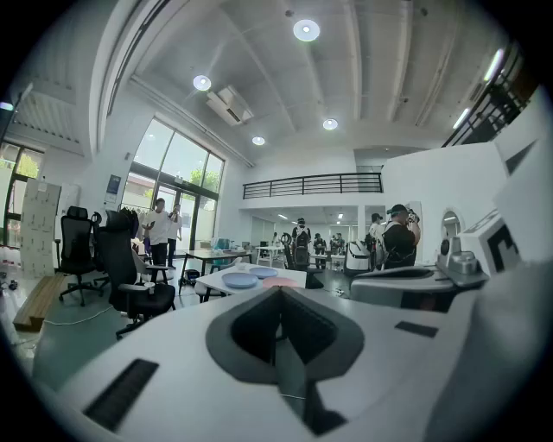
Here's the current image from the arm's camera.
1. Could you check if pixel <293, 181> is closer to the camera than 3 m?
[A] No
[B] Yes
[A] No
2. In this picture, how far from the camera is the blue plate at <240, 280>?
[A] 0.87 m
[B] 3.53 m
[C] 2.22 m
[D] 1.39 m
[A] 0.87 m
3. Checking: how far is pixel <257, 113> from my camera right now?
[A] 7.16 m
[B] 11.87 m
[C] 4.32 m
[D] 19.68 m
[C] 4.32 m
4. From the camera, how far is pixel <332, 189>?
[A] 4.77 m
[B] 0.83 m
[C] 2.66 m
[D] 1.48 m
[A] 4.77 m
5. Let me know the depth of pixel <171, 286>.
[A] 0.61 m
[B] 1.06 m
[B] 1.06 m
6. What is the Euclidean distance between the blue plate at <240, 280> and pixel <171, 286>?
[A] 0.89 m
[B] 1.53 m
[A] 0.89 m
7. Measure how far pixel <345, 276> and pixel <257, 113> are from each other.
[A] 6.70 m
[B] 11.02 m
[C] 18.14 m
[D] 4.07 m
[A] 6.70 m
8. How much distance separates the camera from pixel <345, 276>?
[A] 1.62 m
[B] 3.51 m
[C] 7.61 m
[B] 3.51 m
